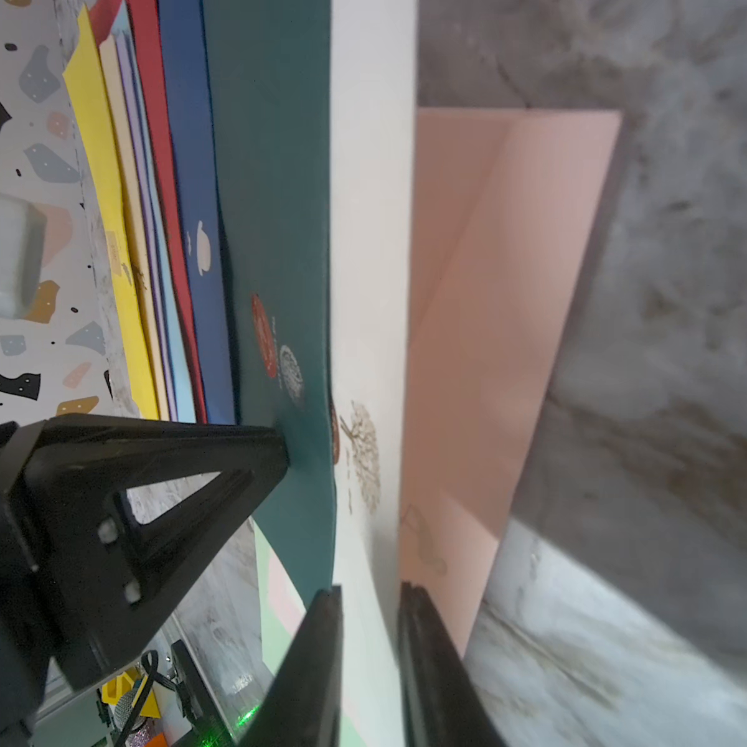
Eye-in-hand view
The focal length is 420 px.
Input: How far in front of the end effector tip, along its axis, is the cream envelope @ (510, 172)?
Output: about 28 mm
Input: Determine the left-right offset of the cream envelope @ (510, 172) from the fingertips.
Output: right 27 mm
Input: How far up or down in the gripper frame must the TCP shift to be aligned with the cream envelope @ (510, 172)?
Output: up 84 mm
